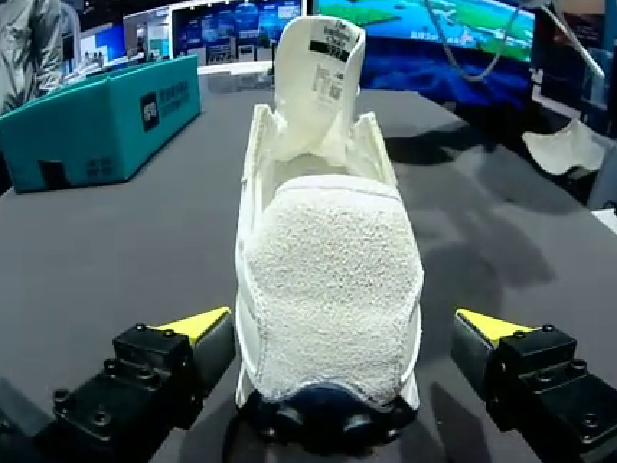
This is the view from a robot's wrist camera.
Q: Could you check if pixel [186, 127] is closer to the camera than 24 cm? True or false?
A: False
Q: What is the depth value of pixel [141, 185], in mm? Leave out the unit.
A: 357
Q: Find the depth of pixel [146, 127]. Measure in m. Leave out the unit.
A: 0.402
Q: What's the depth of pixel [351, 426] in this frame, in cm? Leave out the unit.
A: 8.6
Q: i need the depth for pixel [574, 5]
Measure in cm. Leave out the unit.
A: 224.8
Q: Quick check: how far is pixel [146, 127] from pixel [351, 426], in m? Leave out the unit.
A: 0.466
